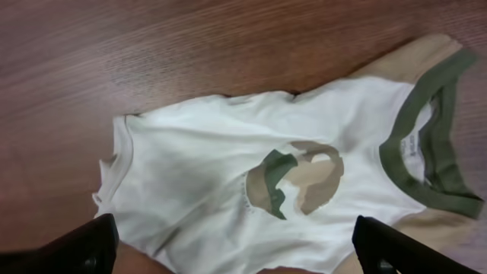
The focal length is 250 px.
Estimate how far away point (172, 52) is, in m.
0.234
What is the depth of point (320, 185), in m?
0.229
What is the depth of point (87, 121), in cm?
27.2
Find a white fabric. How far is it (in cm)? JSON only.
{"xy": [192, 144], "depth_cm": 25.0}
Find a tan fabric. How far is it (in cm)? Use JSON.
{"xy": [403, 65], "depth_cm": 19.4}
